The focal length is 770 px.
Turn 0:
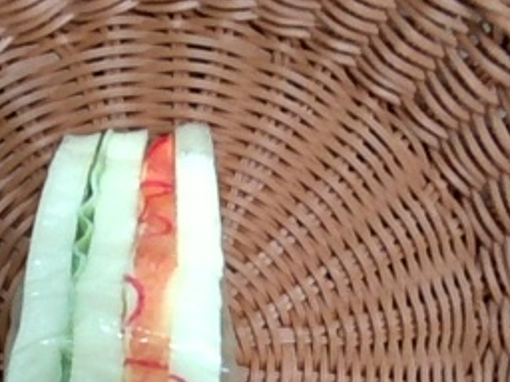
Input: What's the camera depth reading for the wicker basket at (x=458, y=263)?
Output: roughly 265 mm
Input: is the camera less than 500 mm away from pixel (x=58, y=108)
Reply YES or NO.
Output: YES
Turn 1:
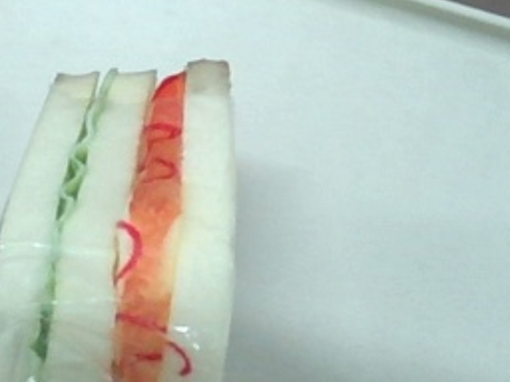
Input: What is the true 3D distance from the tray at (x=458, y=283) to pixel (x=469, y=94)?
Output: roughly 68 mm
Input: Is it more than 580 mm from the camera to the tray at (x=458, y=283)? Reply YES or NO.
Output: NO
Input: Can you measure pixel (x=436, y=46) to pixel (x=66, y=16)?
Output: roughly 133 mm
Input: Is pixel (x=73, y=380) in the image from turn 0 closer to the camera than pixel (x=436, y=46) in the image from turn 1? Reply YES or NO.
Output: YES
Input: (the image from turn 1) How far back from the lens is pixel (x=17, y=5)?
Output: roughly 278 mm
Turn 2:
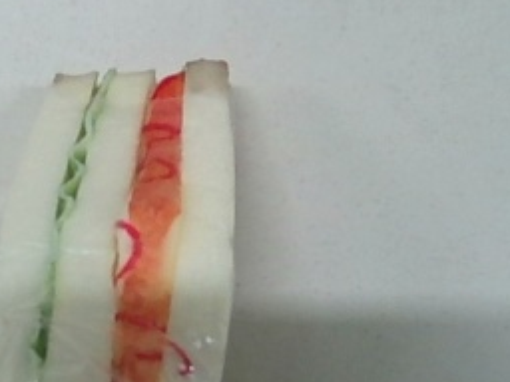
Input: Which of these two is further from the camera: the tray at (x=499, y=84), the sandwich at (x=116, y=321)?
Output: the tray
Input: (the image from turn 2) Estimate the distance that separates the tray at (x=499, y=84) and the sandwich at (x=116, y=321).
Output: roughly 139 mm
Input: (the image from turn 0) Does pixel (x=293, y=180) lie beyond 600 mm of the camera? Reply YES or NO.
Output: NO
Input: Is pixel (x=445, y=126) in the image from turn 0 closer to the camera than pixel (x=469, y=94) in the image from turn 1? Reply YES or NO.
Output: YES
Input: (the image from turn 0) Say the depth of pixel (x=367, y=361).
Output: roughly 258 mm
